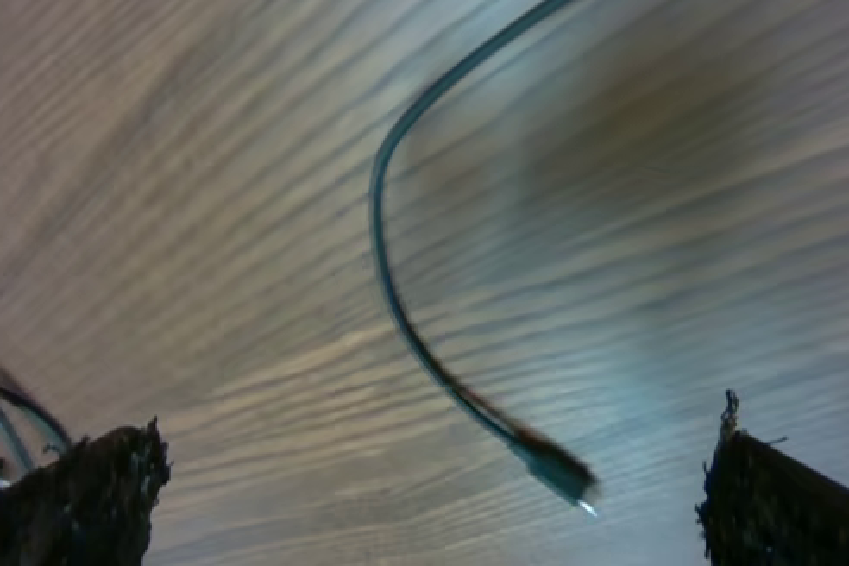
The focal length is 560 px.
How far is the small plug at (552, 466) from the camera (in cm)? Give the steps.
Actual size ~ 3.8 cm
Edge pixels: (518, 440), (592, 496)
Apparent size = sqrt((592 - 518)**2 + (496 - 440)**2) = 93 px
Distance = focal length * actual size / apparent size = 560 * 3.8 / 93 = 22.9 cm
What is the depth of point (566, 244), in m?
0.185
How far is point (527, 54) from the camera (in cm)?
16.7
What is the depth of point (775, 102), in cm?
15.6
